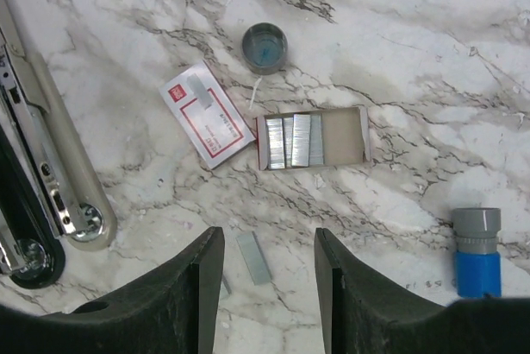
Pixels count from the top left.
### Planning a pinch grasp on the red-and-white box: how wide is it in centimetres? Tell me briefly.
Around 3.8cm, I'd say.

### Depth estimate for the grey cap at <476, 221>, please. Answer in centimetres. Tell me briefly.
24.0cm or so.

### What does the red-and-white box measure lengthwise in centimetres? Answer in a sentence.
I'd guess 6.8cm.

